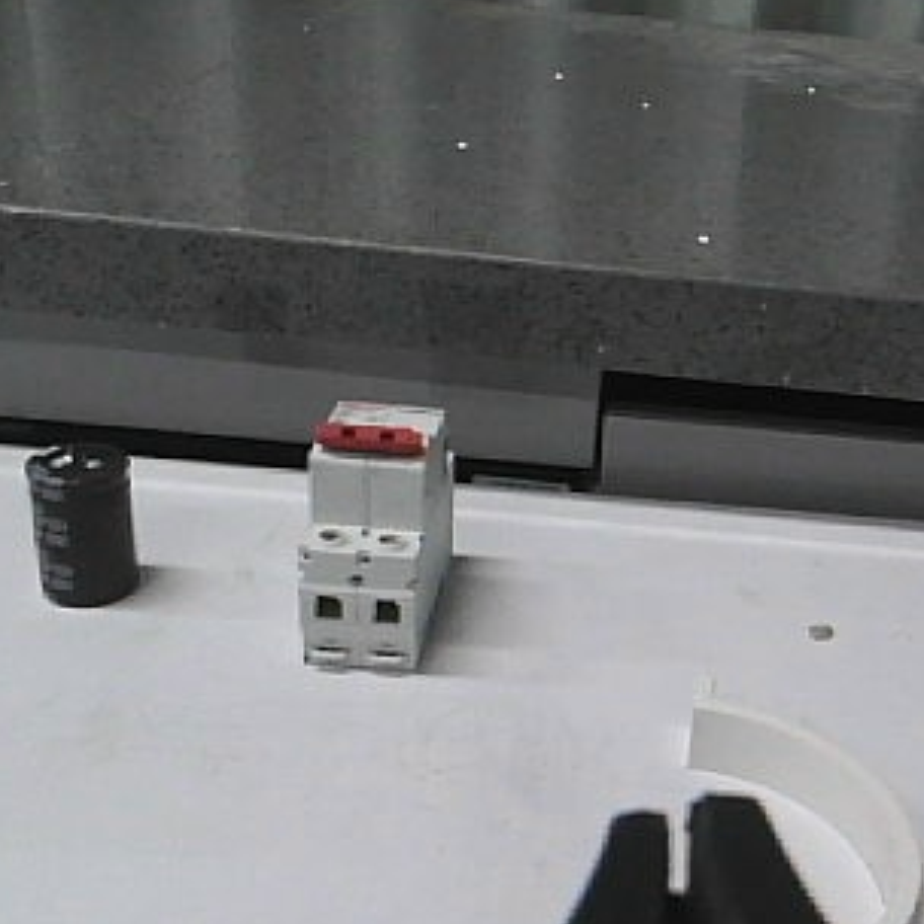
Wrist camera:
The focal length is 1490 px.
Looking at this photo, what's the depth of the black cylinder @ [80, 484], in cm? 46.4
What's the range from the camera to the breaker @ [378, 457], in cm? 45.4
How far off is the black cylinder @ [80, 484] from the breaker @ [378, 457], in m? 0.095
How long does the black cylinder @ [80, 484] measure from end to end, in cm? 5.3
